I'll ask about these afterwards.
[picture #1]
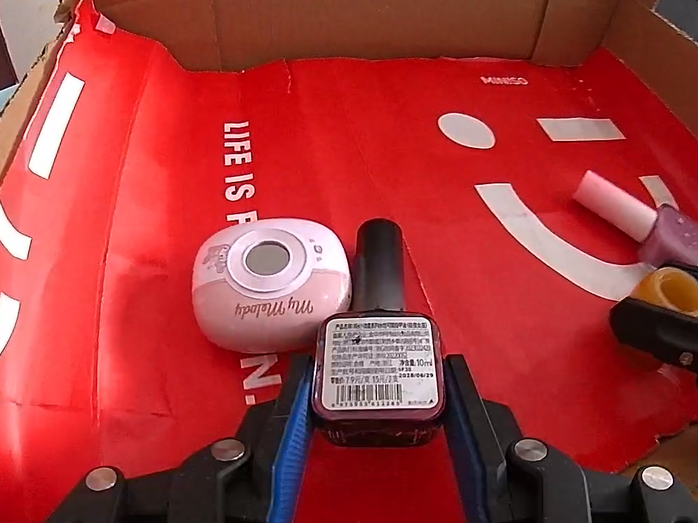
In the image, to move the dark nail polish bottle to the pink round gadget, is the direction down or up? up
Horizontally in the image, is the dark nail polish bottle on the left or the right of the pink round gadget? right
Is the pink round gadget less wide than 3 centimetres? no
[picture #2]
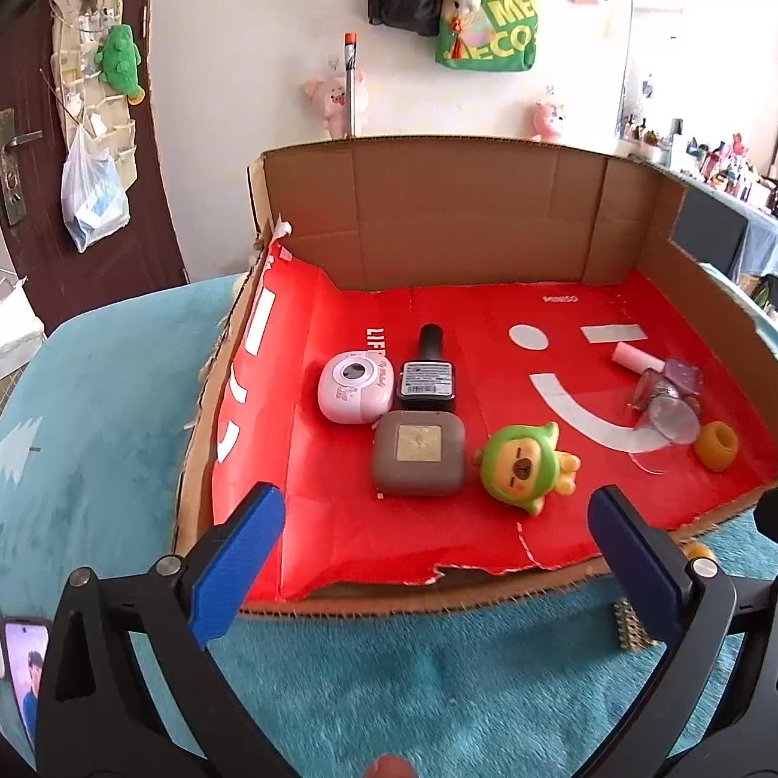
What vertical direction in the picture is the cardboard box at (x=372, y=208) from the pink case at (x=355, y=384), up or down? up
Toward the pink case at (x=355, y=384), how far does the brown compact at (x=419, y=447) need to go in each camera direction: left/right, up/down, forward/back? 3.7 centimetres left, 3.2 centimetres up, 2.1 centimetres forward
